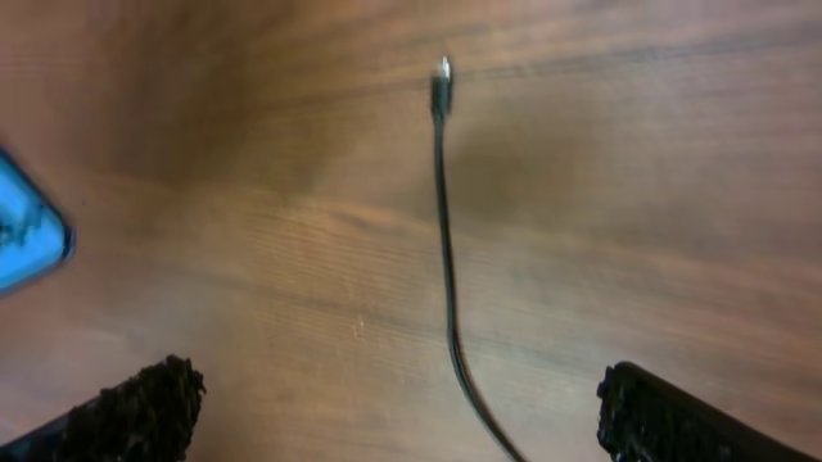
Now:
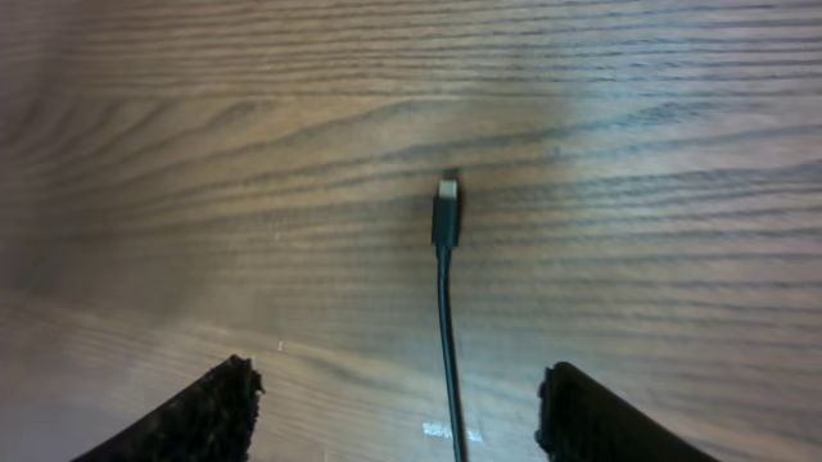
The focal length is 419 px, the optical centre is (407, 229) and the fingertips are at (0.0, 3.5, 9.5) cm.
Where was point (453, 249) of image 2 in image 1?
[447, 117]
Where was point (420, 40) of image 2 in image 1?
out of view
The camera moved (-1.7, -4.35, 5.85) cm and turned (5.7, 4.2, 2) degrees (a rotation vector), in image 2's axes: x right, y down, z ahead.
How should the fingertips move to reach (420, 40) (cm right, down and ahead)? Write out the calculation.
Match in image 1: out of view, so can't triangulate
Estimated depth ~ 17.0 cm
Right of the camera = (x - centre x) * depth / focal length = (420 - 407) * 17.0 / 419 = 0.5 cm
Down from the camera = (y - centre y) * depth / focal length = (40 - 229) * 17.0 / 419 = -7.7 cm
From the fingertips = (right, down, depth) - fingertips = (0.5, -7.7, 17.0) - (0.0, 3.5, 9.5) = (0.5, -11.2, 7.5) cm
Would the fingertips close on that exact spot? no
